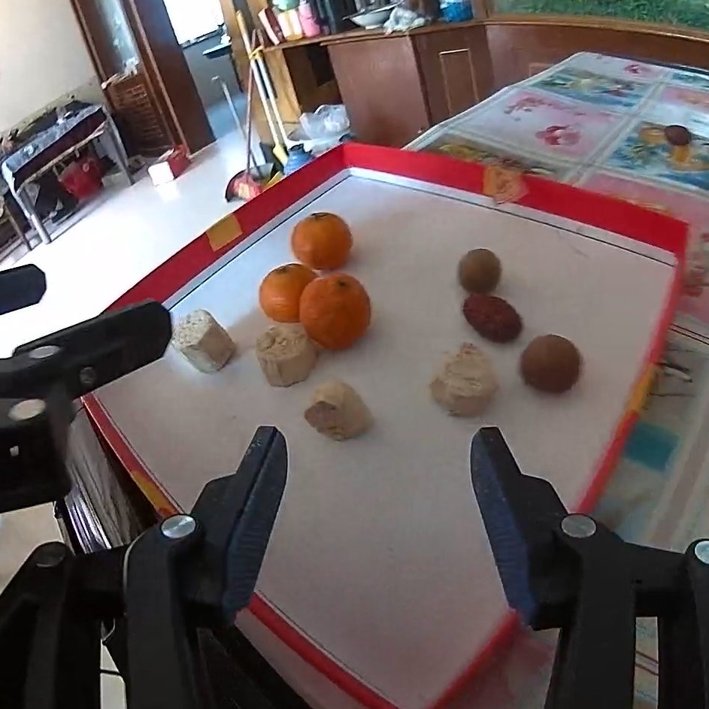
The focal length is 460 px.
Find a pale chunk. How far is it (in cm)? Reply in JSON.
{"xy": [201, 339], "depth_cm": 21.2}
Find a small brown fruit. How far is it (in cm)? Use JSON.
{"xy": [477, 268], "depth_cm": 22.6}
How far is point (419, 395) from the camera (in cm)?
19.6
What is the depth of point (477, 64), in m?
1.36
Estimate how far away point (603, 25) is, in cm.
100.6
